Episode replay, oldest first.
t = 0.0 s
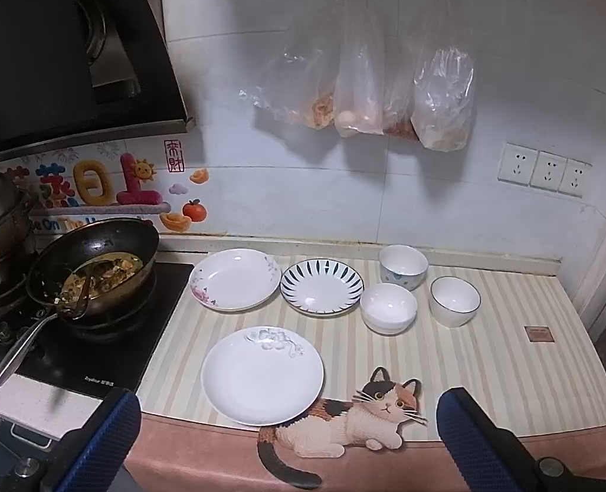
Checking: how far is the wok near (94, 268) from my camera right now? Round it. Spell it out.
seventy-seven centimetres
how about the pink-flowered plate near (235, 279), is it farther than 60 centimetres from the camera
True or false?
true
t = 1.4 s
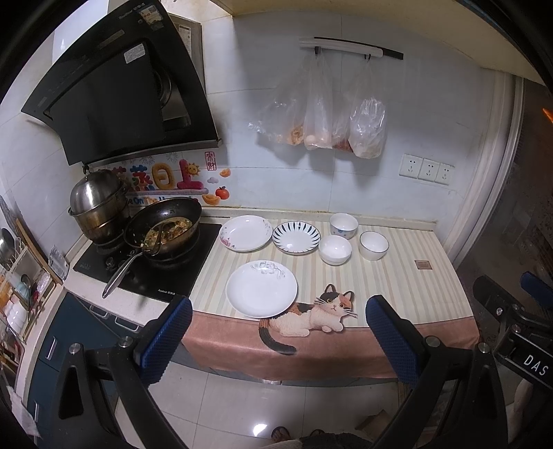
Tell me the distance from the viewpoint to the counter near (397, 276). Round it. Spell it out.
sixty-eight centimetres
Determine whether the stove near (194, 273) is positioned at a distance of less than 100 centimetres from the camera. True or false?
true
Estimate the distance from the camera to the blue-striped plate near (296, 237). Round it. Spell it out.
eighty-six centimetres
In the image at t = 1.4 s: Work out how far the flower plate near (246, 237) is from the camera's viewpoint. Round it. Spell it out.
eighty-six centimetres
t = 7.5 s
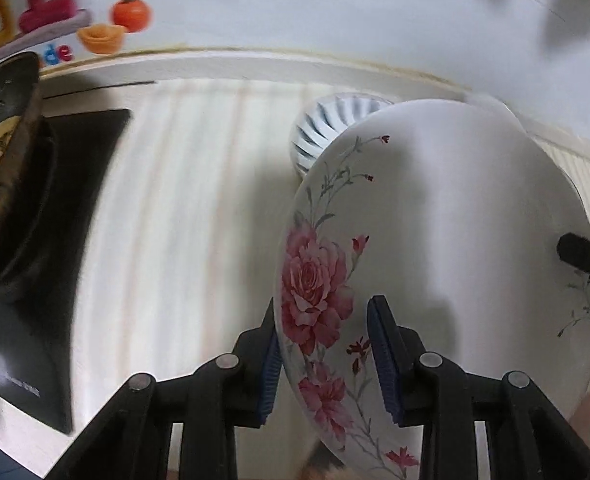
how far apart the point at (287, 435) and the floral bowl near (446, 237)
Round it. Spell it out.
twenty-three centimetres
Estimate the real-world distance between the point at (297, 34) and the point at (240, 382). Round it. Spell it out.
forty-five centimetres
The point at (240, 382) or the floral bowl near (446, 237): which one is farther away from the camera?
the floral bowl near (446, 237)
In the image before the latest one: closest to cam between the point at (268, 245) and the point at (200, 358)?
the point at (200, 358)
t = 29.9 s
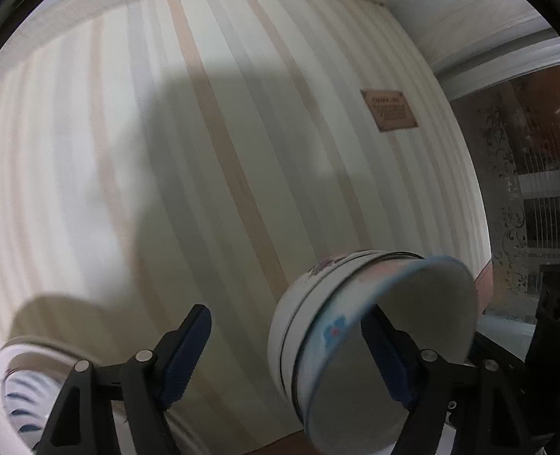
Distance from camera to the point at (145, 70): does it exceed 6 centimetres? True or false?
true
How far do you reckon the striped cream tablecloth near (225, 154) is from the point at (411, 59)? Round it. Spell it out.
thirty-two centimetres
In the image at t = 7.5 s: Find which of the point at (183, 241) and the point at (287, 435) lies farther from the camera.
the point at (183, 241)
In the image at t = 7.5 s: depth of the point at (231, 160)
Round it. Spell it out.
thirty-five centimetres
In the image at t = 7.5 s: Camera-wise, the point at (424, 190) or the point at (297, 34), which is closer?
the point at (424, 190)
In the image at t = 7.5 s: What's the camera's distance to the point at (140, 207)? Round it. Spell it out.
thirty-two centimetres
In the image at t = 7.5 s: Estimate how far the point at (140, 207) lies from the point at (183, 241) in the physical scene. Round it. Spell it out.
seven centimetres
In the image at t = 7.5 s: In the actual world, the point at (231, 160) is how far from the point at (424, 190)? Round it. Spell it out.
twenty-six centimetres
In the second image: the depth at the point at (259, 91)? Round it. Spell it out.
sixty centimetres
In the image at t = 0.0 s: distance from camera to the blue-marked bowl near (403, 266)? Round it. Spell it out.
eighty-seven centimetres
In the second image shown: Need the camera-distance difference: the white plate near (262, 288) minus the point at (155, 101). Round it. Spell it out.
twenty-five centimetres
